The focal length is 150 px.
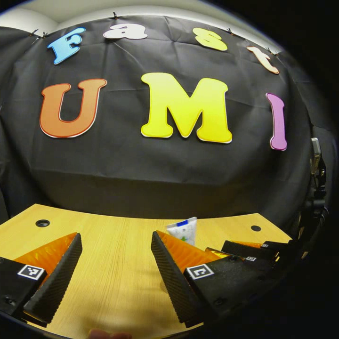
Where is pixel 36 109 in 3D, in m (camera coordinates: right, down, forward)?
(-0.497, -0.292, 0.374)

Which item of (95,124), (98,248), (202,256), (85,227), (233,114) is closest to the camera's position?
(202,256)

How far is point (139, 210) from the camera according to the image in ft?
1.69

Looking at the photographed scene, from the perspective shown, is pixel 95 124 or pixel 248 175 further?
pixel 248 175

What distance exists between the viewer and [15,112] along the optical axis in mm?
325

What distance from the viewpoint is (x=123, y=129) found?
1.555 feet

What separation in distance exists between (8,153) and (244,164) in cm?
98.0

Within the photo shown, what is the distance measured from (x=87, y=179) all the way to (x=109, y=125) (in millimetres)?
224

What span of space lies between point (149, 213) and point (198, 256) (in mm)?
449

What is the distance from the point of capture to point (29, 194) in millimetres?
414

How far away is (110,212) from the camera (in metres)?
0.50

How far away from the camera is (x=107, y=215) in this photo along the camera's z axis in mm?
499

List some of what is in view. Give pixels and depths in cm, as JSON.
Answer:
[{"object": "wooden counter", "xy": [112, 282], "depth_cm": 21.3}]

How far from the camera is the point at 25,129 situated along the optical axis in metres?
0.36

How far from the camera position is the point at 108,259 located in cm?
28.1

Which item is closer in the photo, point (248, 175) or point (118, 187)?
point (118, 187)

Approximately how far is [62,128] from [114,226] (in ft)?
1.44

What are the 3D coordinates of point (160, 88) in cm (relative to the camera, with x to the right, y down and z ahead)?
(-0.9, -33.0, 47.9)
